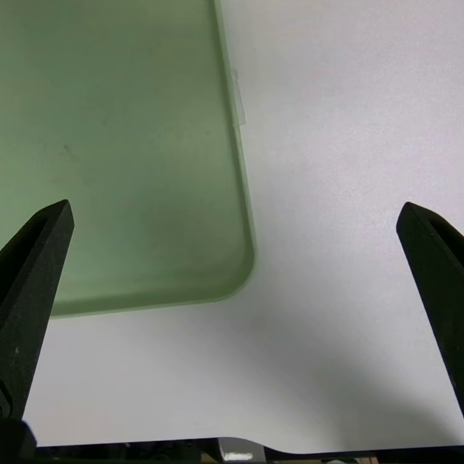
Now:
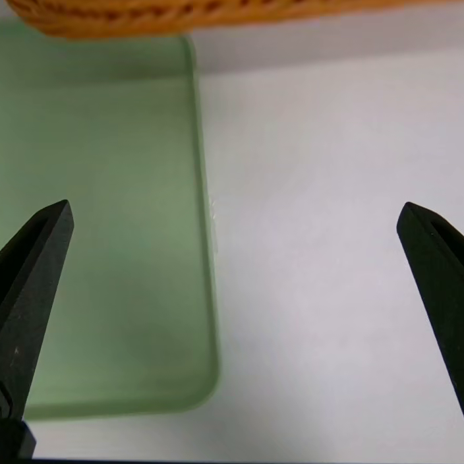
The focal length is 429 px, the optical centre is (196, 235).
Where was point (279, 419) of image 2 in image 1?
[323, 305]
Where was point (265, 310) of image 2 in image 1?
[304, 189]
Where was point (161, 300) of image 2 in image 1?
[186, 185]
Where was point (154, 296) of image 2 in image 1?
[178, 181]
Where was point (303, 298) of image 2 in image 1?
[347, 171]
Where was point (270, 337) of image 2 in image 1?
[310, 219]
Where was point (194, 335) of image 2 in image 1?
[226, 221]
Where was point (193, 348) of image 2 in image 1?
[225, 236]
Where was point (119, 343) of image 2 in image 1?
[146, 235]
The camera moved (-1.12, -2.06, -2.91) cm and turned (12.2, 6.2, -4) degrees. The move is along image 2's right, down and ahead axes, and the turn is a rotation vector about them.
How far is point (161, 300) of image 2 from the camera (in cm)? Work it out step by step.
Match in image 1: (186, 185)
Lens distortion: small
Corrected for the turn = (186, 185) rotated by (-12.2, -6.2, 4) degrees = (140, 274)
Parallax in y = 274 − 300 = -26 px
Pixels from centre = 274 − 235 = 39 px
Depth = (focal length × move down − pixels from centre × move ahead) / parallax = (429 × (-2.06) − 39 × (-2.91)) / (-26) = (-883.74 − (-113.49)) / (-26) = -770.25 / (-26) = 29.6 cm
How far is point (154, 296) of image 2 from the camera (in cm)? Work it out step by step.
Match in image 1: (178, 181)
Lens distortion: small
Corrected for the turn = (178, 181) rotated by (-12.2, -6.2, 4) degrees = (132, 270)
Parallax in y = 270 − 296 = -26 px
Pixels from centre = 270 − 235 = 35 px
Depth = (focal length × move down − pixels from centre × move ahead) / parallax = (429 × (-2.06) − 35 × (-2.91)) / (-26) = (-883.74 − (-101.85)) / (-26) = -781.89 / (-26) = 30.1 cm
